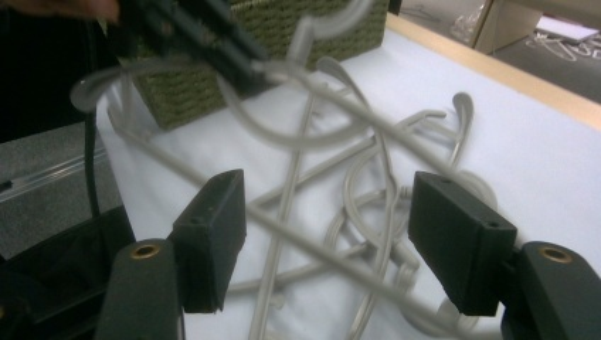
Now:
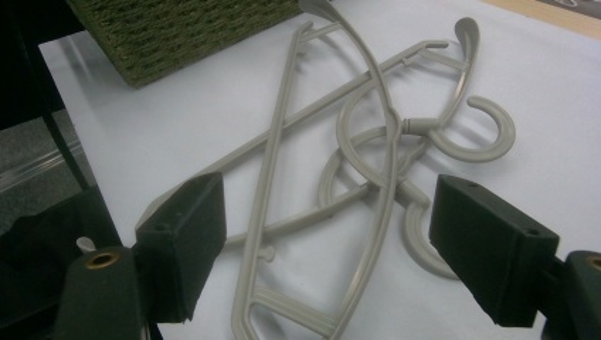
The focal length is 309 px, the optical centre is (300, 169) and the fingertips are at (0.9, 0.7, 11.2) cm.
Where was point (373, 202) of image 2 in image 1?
[371, 259]
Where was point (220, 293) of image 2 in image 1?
[234, 331]
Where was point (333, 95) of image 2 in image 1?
[342, 156]
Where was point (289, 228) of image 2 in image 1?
[298, 277]
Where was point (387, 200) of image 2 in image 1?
[383, 257]
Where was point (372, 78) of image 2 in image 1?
[376, 142]
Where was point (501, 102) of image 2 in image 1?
[488, 174]
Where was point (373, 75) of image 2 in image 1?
[377, 138]
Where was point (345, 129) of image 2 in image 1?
[350, 189]
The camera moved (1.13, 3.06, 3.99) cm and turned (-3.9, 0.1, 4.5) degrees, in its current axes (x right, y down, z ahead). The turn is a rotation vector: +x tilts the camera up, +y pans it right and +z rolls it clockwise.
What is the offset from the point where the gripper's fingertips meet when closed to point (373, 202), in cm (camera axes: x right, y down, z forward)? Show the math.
In image 1: (371, 259)
Lens distortion: small
Corrected for the turn = (371, 259) rotated by (3.9, -0.1, -4.5) degrees = (375, 231)
Parallax in y = 231 − 202 = 29 px
Pixels from centre = 231 − 169 = 62 px
Depth = (focal length × move down − pixels from centre × move ahead) ÷ parallax = (309 × 3.06 − 62 × 3.99) ÷ 29 = (945.54 − 247.38) ÷ 29 = 698.16 ÷ 29 = 24.1 cm
Right of the camera = (x − centre x) × depth ÷ focal length = (373 − 300) × 24.1 ÷ 309 = 5.7 cm
Down from the camera = (y − centre y) × depth ÷ focal length = (202 − 169) × 24.1 ÷ 309 = 2.6 cm
Offset = (right, down, depth) − fingertips = (5.7, 2.6, 24.1) − (0.9, 0.7, 11.2) = (4.8, 1.9, 12.9) cm
Between the fingers? no
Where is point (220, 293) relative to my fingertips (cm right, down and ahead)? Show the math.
In image 1: (234, 331)
Lens distortion: small
Corrected for the turn = (234, 331) rotated by (3.9, -0.1, -4.5) degrees = (247, 310)
Parallax in x = 247 − 220 = 27 px
Pixels from centre = 247 − 300 = -53 px
Depth = (focal length × move right − pixels from centre × move ahead) ÷ parallax = (309 × 1.13 − (-53) × 3.99) ÷ 27 = (349.17 − (-211.47)) ÷ 27 = 560.64 ÷ 27 = 20.8 cm
Right of the camera = (x − centre x) × depth ÷ focal length = (220 − 300) × 20.8 ÷ 309 = -5.4 cm
Down from the camera = (y − centre y) × depth ÷ focal length = (293 − 169) × 20.8 ÷ 309 = 8.3 cm
Offset = (right, down, depth) − fingertips = (-5.4, 8.3, 20.8) − (0.9, 0.7, 11.2) = (-6.3, 7.6, 9.6) cm
Between the fingers? no
